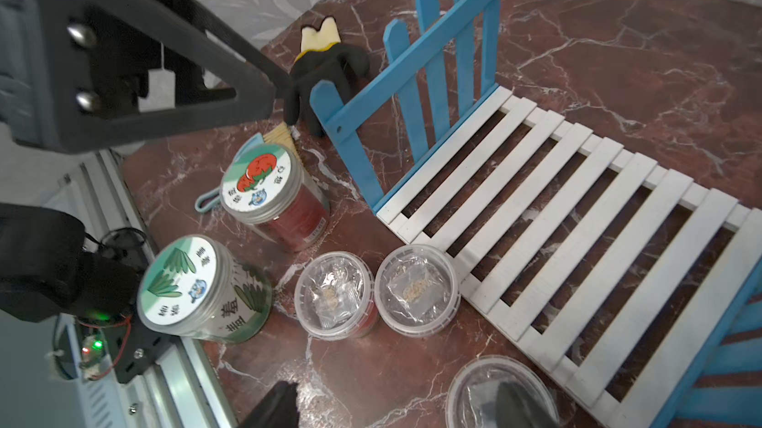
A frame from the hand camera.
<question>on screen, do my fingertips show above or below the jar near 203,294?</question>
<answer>below</answer>
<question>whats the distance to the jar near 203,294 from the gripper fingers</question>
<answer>23.4 cm</answer>
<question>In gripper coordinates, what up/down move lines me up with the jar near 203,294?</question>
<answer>down: 8.3 cm</answer>
